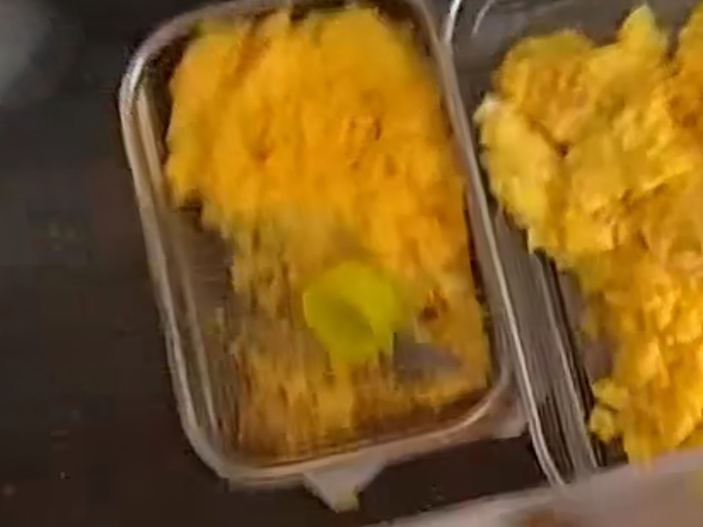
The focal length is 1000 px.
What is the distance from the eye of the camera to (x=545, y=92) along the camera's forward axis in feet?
1.961

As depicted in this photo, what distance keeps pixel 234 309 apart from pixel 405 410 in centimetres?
13.3

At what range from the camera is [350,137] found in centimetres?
63.7

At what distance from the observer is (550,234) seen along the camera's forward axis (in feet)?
1.999

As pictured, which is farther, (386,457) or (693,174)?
(386,457)

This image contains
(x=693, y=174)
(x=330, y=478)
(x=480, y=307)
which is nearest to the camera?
(x=693, y=174)

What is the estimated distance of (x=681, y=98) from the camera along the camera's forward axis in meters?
0.589

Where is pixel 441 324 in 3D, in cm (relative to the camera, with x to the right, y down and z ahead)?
(5.7, 3.9, 63.4)

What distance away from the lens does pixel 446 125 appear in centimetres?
62.1

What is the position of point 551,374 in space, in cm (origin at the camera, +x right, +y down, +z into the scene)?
(12.3, 6.9, 60.4)

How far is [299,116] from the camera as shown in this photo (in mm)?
650

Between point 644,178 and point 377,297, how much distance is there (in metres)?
0.185

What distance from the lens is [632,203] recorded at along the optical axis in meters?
0.581

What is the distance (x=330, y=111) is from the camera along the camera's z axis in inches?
25.45

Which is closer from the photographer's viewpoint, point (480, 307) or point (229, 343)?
point (480, 307)

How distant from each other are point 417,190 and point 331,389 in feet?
0.491

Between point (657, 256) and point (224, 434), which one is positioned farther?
point (224, 434)

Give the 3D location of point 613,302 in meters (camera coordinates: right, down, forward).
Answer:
(0.160, 0.024, 0.595)

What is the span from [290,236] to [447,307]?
10.8 cm

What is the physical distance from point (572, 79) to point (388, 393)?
0.767 feet

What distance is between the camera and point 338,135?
2.100 ft

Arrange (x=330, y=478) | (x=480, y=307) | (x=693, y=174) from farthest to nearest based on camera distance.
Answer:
1. (x=330, y=478)
2. (x=480, y=307)
3. (x=693, y=174)

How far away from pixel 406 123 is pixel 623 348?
195mm
